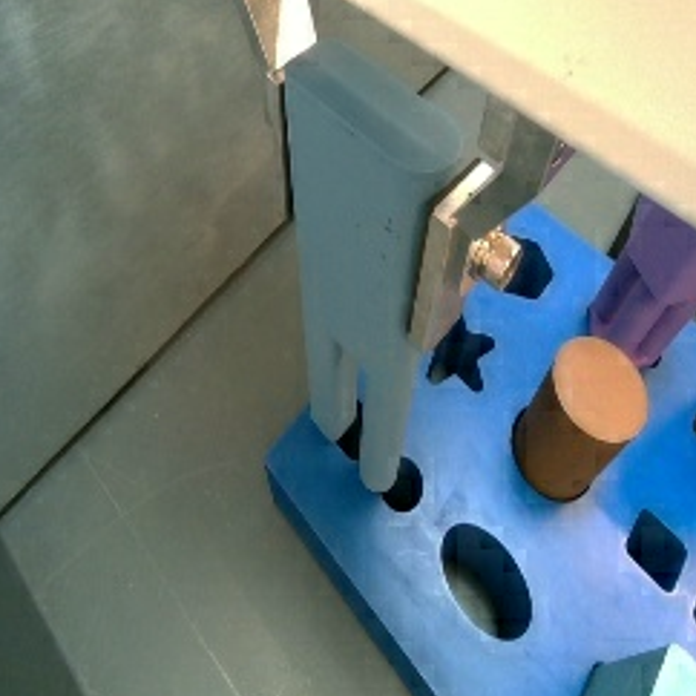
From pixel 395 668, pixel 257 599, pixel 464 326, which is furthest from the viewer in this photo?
pixel 464 326

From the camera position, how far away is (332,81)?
0.122 metres

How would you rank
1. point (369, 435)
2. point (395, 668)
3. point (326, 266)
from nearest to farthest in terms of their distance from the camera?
point (326, 266) < point (369, 435) < point (395, 668)

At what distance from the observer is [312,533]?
0.227m

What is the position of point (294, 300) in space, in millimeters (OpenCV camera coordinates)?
(-40, -27, 342)

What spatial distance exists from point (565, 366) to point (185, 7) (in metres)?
0.304

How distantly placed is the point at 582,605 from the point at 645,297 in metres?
0.113

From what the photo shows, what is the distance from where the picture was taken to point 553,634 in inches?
7.95

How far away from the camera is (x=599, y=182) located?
405mm

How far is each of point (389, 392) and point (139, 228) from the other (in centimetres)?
21.5

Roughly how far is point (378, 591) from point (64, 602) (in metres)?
0.180

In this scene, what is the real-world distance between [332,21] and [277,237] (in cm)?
14.9

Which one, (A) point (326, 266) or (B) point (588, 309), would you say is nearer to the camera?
(A) point (326, 266)

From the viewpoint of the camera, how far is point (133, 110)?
11.70 inches

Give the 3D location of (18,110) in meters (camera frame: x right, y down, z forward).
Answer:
(-0.197, -0.107, 0.260)

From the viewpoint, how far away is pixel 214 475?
0.923ft

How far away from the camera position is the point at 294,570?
0.848ft

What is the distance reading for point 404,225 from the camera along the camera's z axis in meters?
0.128

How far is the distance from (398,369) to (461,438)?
0.293 ft

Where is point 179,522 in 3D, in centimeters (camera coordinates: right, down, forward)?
(-10.2, 7.9, 26.8)

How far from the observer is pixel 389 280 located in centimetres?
14.6

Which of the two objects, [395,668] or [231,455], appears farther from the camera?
[231,455]

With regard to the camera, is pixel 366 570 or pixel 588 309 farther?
pixel 588 309
